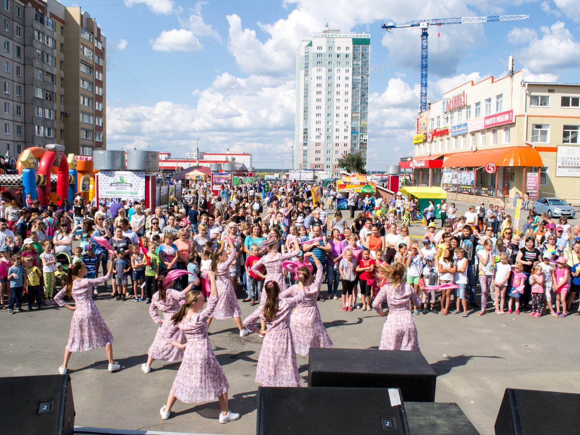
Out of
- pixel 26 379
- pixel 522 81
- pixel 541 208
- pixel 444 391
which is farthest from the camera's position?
pixel 522 81

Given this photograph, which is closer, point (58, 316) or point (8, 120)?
point (58, 316)

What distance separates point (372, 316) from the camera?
906 cm

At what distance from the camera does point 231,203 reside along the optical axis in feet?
75.1

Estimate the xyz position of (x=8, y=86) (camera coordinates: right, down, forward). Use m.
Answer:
(-28.18, -13.07, 47.22)

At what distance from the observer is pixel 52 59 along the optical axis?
54728 millimetres

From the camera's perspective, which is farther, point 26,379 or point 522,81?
point 522,81

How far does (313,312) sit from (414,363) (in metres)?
1.75

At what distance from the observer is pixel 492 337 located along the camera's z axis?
26.3 ft

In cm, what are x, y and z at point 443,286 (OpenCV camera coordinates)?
(264, 119, 821)

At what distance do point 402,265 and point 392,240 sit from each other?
15.8 ft

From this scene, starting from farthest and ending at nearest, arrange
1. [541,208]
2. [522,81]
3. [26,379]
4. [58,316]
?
[522,81] → [541,208] → [58,316] → [26,379]

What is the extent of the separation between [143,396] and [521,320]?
273 inches

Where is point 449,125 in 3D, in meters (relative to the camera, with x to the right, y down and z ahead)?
(17.14, -9.91, 51.25)

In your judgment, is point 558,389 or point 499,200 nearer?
point 558,389

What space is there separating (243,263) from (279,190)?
26609 mm

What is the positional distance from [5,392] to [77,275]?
9.67 feet

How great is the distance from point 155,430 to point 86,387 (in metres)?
1.56

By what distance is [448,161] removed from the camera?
47951mm

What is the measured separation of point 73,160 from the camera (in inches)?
1174

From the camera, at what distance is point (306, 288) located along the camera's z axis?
20.2ft

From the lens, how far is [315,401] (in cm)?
348

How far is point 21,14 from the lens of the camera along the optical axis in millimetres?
48849
